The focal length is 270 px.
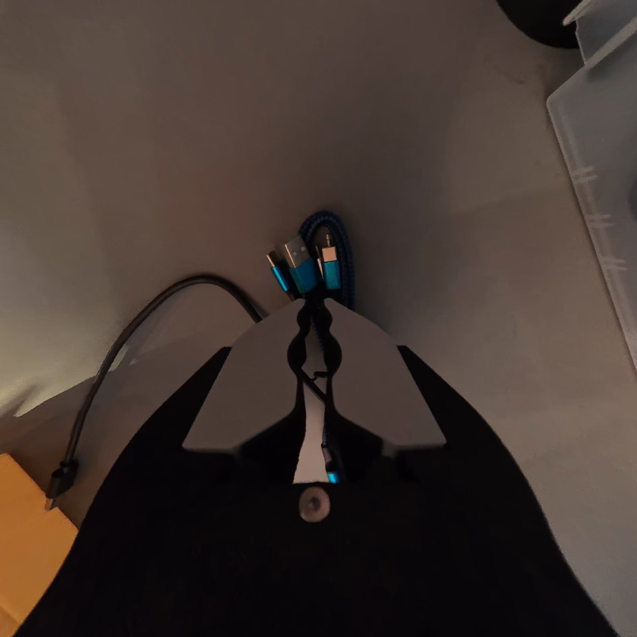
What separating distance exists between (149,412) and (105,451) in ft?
0.161

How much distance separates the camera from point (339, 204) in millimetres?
142

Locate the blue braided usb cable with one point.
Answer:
[336,272]

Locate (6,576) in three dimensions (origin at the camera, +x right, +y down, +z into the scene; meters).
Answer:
(-0.186, 0.153, 0.159)

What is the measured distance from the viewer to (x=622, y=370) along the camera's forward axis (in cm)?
15.5

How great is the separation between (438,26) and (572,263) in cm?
13.3

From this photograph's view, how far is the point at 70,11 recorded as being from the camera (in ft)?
0.417

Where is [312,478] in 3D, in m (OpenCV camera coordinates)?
(-0.004, 0.111, 0.185)

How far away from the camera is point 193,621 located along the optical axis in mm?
38

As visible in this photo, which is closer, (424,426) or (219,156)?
(424,426)

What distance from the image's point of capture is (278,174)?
140 mm

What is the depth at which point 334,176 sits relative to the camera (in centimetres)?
13.9

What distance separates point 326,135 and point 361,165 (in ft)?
0.075

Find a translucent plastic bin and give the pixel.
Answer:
(599, 206)

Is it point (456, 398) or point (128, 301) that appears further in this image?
point (128, 301)

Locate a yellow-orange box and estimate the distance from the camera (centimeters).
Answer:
(24,534), 17.4 centimeters

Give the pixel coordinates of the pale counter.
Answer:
(448, 172)

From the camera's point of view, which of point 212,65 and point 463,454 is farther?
point 212,65

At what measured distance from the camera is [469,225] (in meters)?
0.141

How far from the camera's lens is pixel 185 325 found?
163mm

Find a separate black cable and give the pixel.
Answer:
[114, 348]

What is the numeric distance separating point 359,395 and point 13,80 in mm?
227
